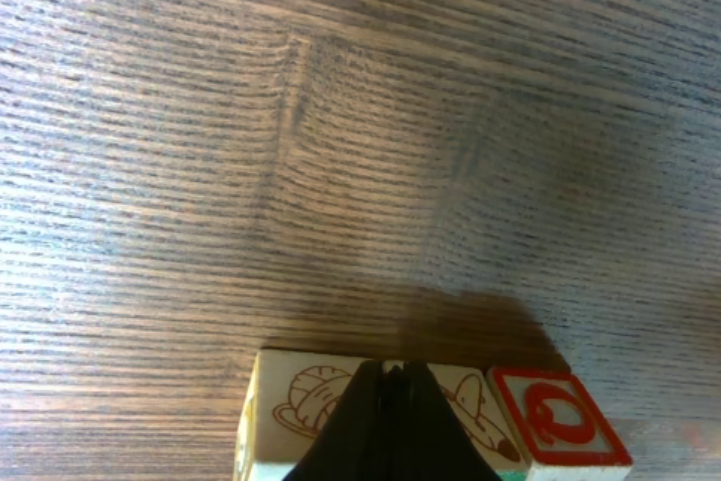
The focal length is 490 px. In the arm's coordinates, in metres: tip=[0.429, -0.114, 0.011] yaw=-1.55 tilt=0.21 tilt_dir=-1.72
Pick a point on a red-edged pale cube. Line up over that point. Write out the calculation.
Red-edged pale cube: at (570, 445)
Where the gripper would land: (375, 310)
Offset right in the image ≈ 0.041 m
Offset up in the image ≈ -0.027 m
Image right, in the arm's axes = (cos(yaw), sin(yaw)) = (cos(-1.55), sin(-1.55)) = (0.021, -1.000)
Image up, in the arm's axes = (-sin(yaw), cos(yaw)) = (1.000, 0.021)
Move = offset right · image right + offset up · image up = 0.041 · (0.021, -1.000) + (-0.027) · (1.000, 0.021) = (-0.026, -0.042) m
New position = tip + move = (0.429, -0.114) + (-0.026, -0.042) = (0.403, -0.156) m
Distance to move = √((-0.026)² + (-0.042)²) = 0.049 m
Lined up before the move (within 0.02 m)? 0.049 ≥ 0.02, so no
